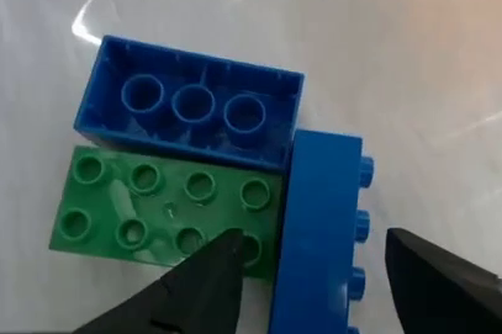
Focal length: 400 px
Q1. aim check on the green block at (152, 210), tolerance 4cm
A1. No.

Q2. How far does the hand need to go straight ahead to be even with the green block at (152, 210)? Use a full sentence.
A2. The along-axis distance from the fingertips to the green block at (152, 210) works out to 1.5cm.

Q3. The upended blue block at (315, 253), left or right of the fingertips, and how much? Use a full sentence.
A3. Measured sideways from the fingers, the position of the upended blue block at (315, 253) is 0.3cm to the left.

